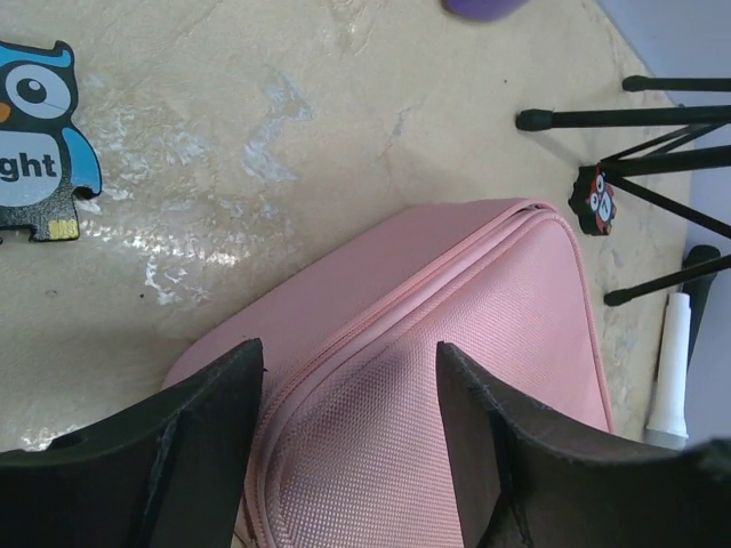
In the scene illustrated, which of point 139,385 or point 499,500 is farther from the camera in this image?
point 139,385

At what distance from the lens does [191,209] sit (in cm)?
20.2

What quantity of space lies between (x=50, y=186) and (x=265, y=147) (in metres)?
0.10

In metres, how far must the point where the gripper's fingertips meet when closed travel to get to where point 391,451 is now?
0.04

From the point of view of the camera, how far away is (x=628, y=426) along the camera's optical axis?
23.25 inches

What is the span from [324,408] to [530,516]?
0.09m

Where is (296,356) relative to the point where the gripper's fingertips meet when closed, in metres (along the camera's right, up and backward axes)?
(-0.017, -0.002, 0.000)

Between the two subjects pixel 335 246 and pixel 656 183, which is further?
pixel 656 183

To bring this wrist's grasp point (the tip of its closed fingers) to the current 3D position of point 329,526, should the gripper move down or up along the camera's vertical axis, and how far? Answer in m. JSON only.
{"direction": "down", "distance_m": 0.055}

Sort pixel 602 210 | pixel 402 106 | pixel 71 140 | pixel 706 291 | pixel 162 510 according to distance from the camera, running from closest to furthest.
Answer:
pixel 162 510, pixel 71 140, pixel 402 106, pixel 602 210, pixel 706 291

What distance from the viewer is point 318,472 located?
138 millimetres

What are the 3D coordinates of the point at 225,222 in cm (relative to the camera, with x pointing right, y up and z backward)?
(-7.1, 2.7, -21.3)

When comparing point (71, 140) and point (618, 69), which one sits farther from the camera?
point (618, 69)

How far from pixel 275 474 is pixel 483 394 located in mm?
69

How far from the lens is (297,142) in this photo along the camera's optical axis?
0.776 ft

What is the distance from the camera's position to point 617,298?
1.656 ft

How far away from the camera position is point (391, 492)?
158 mm

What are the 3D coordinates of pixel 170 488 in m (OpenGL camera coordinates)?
(-0.036, -0.037, -0.078)

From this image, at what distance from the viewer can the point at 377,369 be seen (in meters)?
0.15

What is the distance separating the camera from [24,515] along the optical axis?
0.05m

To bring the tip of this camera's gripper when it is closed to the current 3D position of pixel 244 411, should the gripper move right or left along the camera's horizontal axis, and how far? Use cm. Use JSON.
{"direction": "left", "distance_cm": 2.7}

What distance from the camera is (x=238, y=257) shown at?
0.714ft

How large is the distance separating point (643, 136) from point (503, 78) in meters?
0.33

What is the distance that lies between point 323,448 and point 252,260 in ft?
0.37

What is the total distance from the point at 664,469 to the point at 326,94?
246mm

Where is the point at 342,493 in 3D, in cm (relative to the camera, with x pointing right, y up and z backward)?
(-1.0, -7.0, -14.4)

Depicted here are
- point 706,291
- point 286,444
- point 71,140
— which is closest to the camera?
point 286,444
